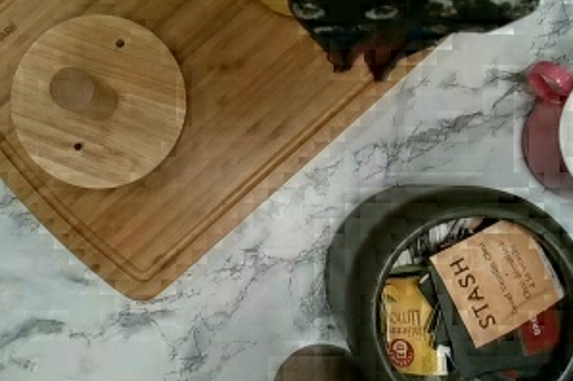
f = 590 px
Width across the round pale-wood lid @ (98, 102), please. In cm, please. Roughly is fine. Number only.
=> 14
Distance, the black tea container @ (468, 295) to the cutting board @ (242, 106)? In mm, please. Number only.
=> 236
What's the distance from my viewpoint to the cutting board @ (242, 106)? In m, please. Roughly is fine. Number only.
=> 0.51
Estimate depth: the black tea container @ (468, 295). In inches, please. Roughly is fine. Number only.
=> 15
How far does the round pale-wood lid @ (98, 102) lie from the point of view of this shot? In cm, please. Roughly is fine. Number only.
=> 43
